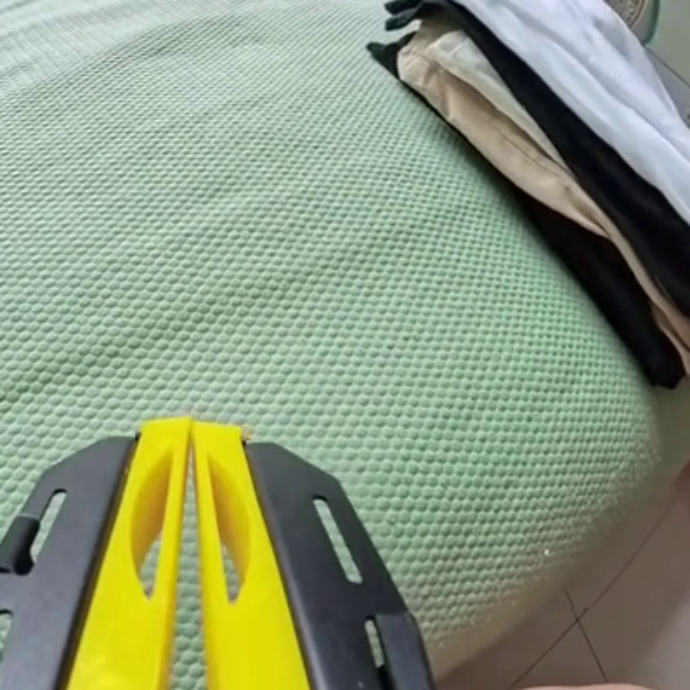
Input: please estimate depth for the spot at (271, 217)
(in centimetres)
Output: Roughly 35.3 cm.
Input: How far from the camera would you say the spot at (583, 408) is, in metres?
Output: Its depth is about 0.356 m.
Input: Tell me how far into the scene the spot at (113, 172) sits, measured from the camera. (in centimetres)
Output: Approximately 33.7 cm.
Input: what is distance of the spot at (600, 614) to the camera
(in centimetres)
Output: Its depth is about 92.0 cm.
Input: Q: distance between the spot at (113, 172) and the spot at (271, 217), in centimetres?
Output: That's roughly 12.6 cm.
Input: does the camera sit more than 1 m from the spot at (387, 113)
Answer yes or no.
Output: No
